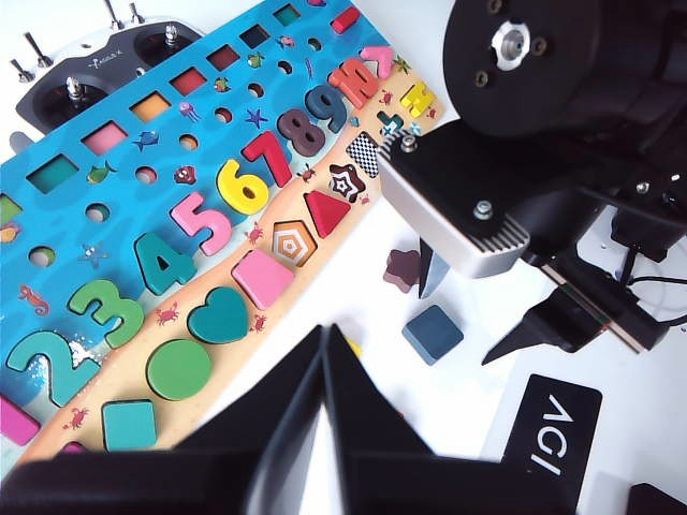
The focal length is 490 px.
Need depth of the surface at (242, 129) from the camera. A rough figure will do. approx. 35 cm
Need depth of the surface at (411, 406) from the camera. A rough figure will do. approx. 33 cm
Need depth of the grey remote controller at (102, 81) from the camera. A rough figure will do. approx. 34 cm
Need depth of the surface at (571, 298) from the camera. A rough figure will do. approx. 24 cm
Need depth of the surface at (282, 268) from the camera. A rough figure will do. approx. 33 cm
